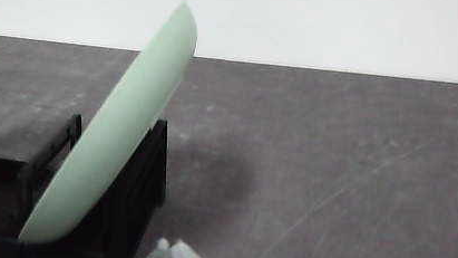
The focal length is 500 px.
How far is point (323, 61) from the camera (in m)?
0.77
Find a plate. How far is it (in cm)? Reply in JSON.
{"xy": [142, 94], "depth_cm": 27.2}
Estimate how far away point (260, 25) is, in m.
0.77
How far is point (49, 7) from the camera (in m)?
0.83
